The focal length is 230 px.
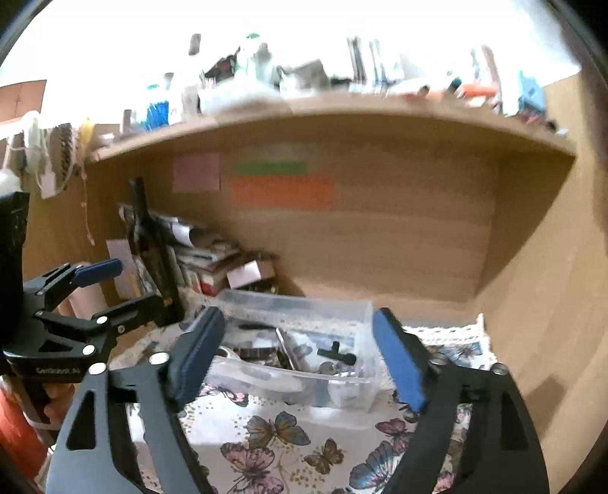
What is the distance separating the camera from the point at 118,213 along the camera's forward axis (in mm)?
414

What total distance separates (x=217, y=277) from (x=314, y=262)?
0.189 meters

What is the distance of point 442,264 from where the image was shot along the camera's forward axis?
0.379m

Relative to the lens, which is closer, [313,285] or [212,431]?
[212,431]

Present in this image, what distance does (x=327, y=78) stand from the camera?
0.161 meters

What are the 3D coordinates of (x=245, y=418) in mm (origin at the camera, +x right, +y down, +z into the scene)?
(-64, 205, 231)

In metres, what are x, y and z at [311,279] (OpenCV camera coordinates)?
(0.028, 0.056, 0.474)

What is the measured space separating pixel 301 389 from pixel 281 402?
49 mm

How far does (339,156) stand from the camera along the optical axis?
375 millimetres

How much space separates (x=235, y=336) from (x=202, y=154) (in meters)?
0.379

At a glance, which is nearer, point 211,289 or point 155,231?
point 155,231

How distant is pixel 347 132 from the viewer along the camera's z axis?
0.276 m

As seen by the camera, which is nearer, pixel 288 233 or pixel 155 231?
pixel 155 231

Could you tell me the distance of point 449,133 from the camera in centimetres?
19.7

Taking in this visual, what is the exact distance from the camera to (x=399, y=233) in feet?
1.278

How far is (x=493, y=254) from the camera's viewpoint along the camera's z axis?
311 mm

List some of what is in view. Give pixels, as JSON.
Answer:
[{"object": "wooden side wall", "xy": [539, 303]}]

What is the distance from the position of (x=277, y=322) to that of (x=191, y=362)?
359 mm
